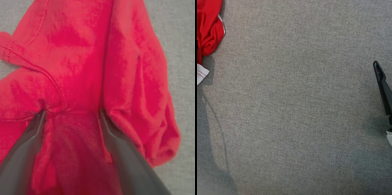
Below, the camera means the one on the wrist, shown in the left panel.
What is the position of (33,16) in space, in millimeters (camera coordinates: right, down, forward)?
(-64, -82, 128)

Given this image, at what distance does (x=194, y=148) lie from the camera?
113 millimetres

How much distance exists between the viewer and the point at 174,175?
0.104 meters

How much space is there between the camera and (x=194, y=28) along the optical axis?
0.516 feet

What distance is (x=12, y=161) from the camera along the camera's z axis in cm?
5.6

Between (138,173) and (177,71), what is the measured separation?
10.6 cm

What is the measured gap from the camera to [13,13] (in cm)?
13.5

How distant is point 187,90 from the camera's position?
128 millimetres

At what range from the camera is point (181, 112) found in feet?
0.395

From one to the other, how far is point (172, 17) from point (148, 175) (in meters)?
0.167

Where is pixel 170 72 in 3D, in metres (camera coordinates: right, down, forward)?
(0.065, -0.022, 0.132)

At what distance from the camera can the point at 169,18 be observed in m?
0.157

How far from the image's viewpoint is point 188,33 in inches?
6.04

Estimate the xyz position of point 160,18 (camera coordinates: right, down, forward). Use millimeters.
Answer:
(66, -84, 155)
